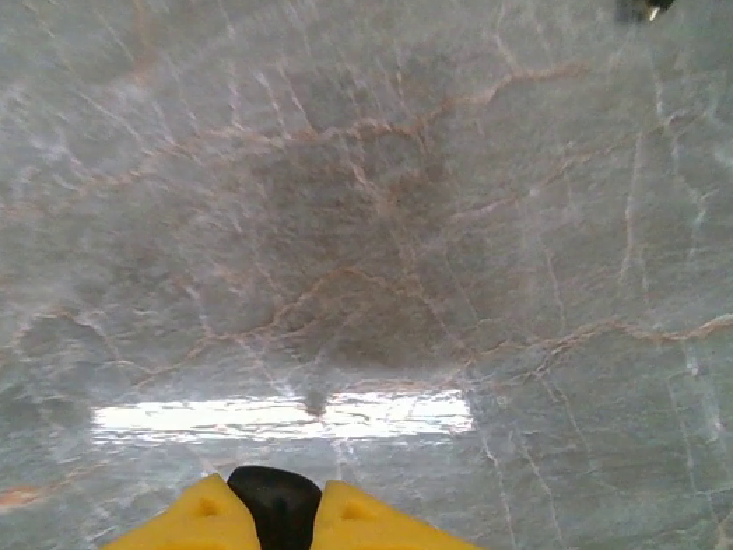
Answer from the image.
the black earbud seen at <283, 538> separation from fingertips: 7 mm
